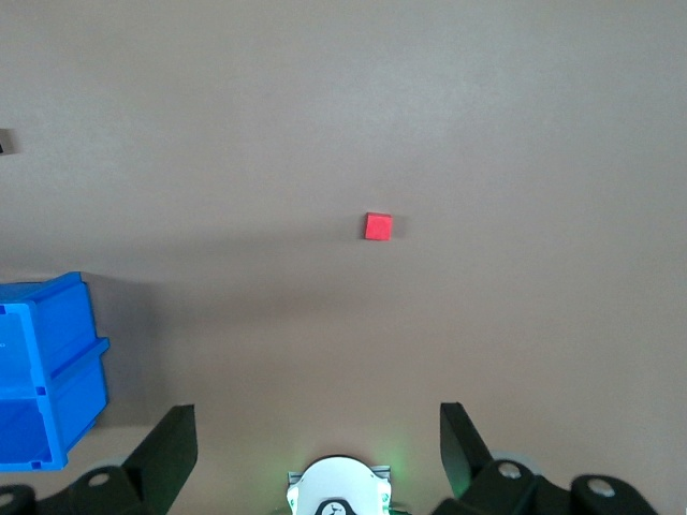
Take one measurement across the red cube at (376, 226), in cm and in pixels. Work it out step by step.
True size ~ 3.9 cm
Edge pixels: (365, 225), (392, 228)
Size in pixels = sqrt((392 - 365)**2 + (228 - 225)**2) = 27 px
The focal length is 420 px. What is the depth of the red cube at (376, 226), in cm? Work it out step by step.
Depth = focal length * true size / size in pixels = 420 * 3.9 / 27 = 60.7 cm
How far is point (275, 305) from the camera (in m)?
0.676
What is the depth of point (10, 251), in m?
0.660
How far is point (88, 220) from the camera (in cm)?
64.6
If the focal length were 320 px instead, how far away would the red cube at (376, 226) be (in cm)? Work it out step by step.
Depth = focal length * true size / size in pixels = 320 * 3.9 / 27 = 46.2 cm
